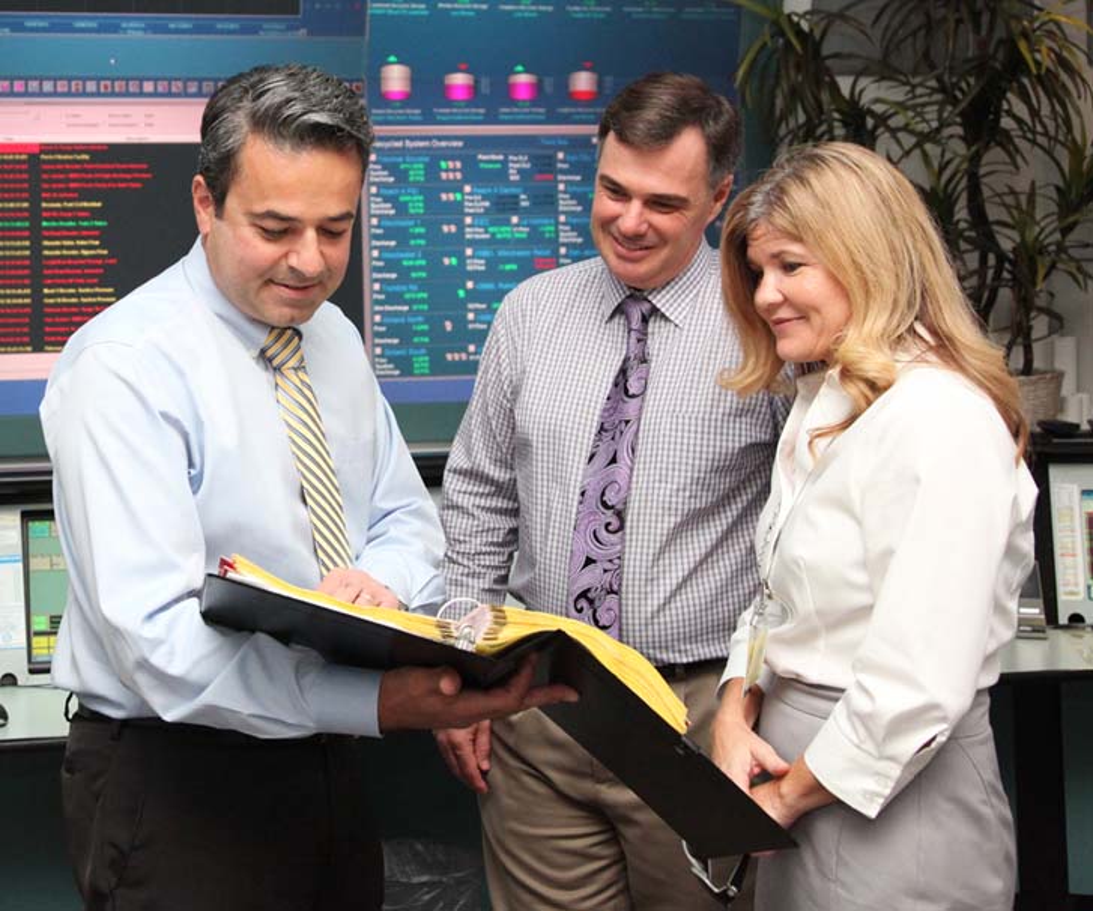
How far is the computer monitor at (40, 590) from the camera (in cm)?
288.3
